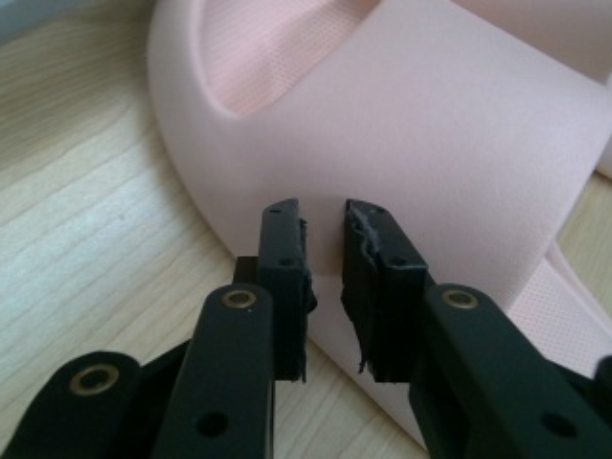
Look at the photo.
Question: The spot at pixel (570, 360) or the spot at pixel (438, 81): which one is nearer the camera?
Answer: The spot at pixel (438, 81)

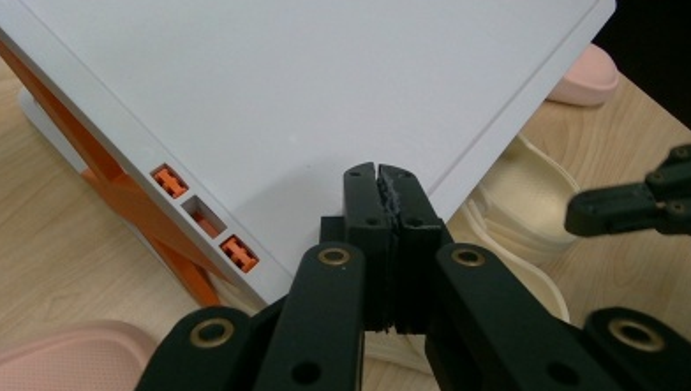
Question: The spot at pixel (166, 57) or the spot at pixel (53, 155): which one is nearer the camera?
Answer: The spot at pixel (166, 57)

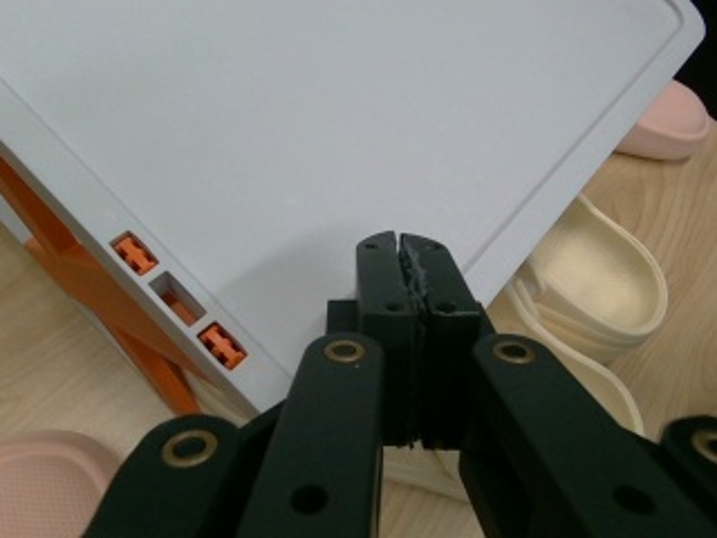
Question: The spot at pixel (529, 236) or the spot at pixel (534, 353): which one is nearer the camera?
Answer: The spot at pixel (534, 353)

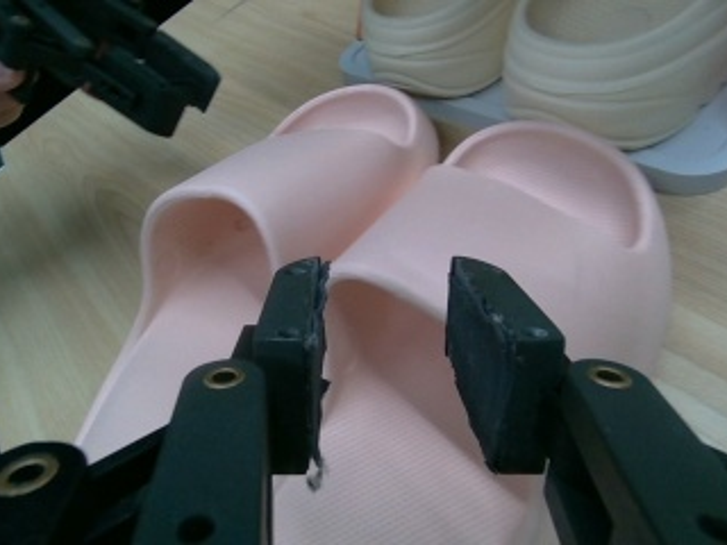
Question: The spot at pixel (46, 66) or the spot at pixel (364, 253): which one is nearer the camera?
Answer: The spot at pixel (364, 253)

